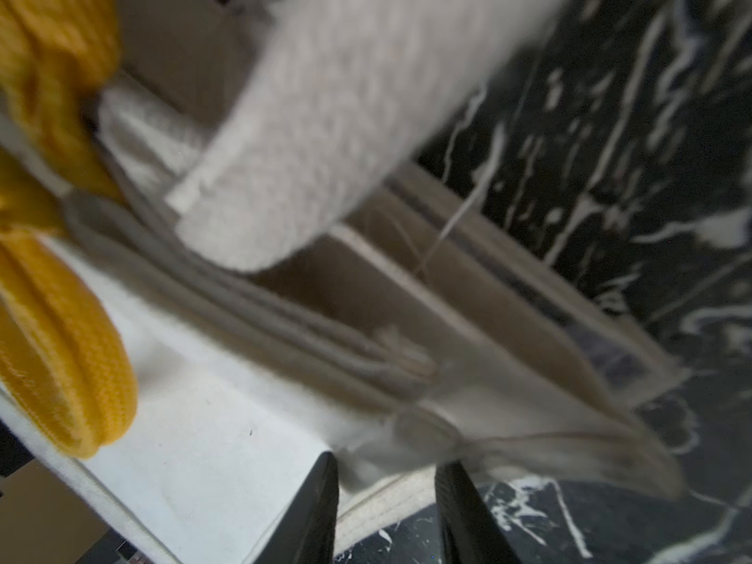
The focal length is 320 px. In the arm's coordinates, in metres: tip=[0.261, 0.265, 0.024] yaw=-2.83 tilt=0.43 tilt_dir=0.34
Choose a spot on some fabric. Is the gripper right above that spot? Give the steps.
Fabric: pixel (28, 316)
Going straight down, the gripper lands at: (392, 466)
Offset right in the picture ≈ -0.078 m
Offset up in the picture ≈ 0.048 m
Picture right, in the arm's axes = (cos(yaw), sin(yaw)) = (cos(-2.83), sin(-2.83)) = (-0.952, -0.307)
Picture up, in the arm's axes = (-sin(yaw), cos(yaw)) = (0.307, -0.952)
Move = offset right × picture right + offset up × picture up = -0.078 × (-0.952, -0.307) + 0.048 × (0.307, -0.952) = (0.089, -0.022) m
Goal = tip + move = (0.261, 0.265) + (0.089, -0.022) = (0.350, 0.243) m
Length of the move = √(0.089² + (-0.022)²) = 0.092 m
Lined up (within 0.02 m)? 0.092 ≥ 0.02, so no
